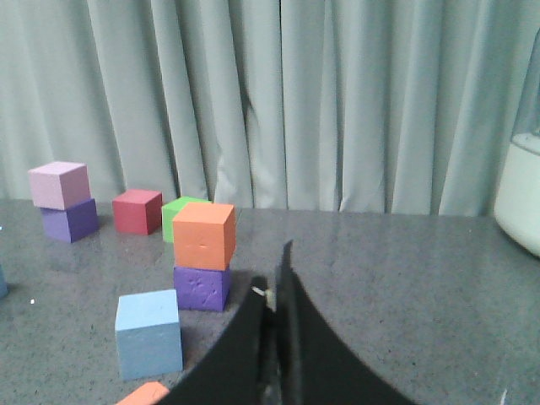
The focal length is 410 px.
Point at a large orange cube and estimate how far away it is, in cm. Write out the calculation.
Location: (203, 227)
Endpoints: (204, 202), (204, 268)
Size in the image = 268 - 202 = 66 px
True size: about 8.1 cm
Depth = focal length * true size / size in the image = 410 * 8.1 / 66 = 50.3 cm
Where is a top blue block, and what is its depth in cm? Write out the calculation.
Location: (145, 310)
Endpoints: (117, 313), (176, 305)
Size in the image = sqrt((176 - 117)^2 + (313 - 305)^2) = 60 px
True size: about 5.7 cm
Depth = focal length * true size / size in the image = 410 * 5.7 / 60 = 39.0 cm
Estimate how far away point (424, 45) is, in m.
0.69
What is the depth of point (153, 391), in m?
0.33
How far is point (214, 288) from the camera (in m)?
0.50
